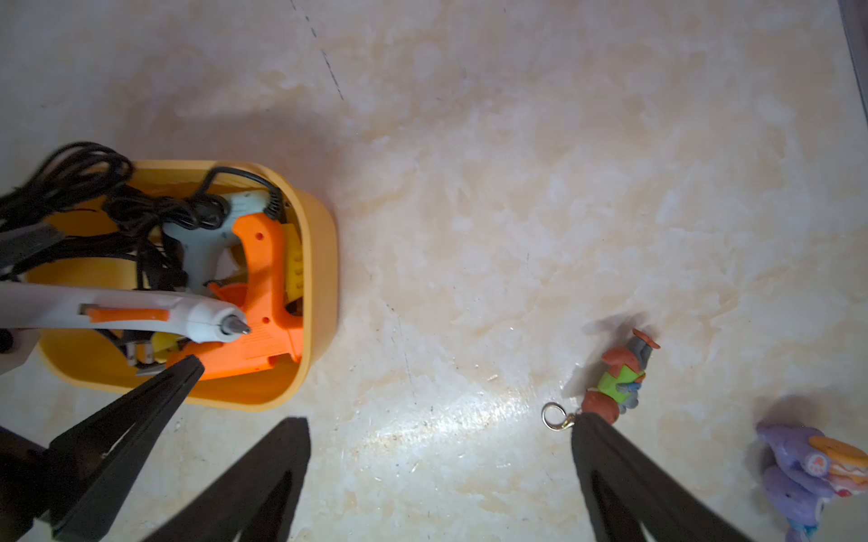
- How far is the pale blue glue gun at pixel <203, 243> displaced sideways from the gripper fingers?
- The horizontal offset in the image from the tool tip to the pale blue glue gun at pixel <203, 243> is 0.20 metres to the left.
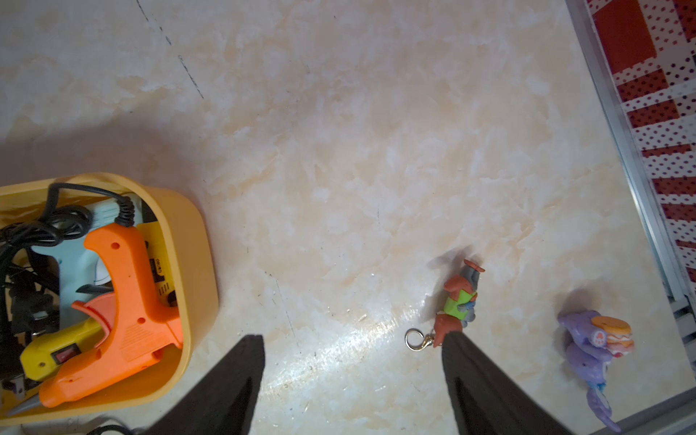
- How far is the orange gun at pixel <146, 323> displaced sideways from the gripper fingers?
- The horizontal offset in the image from the tool tip to the orange gun at pixel <146, 323> is 0.16 metres to the left.
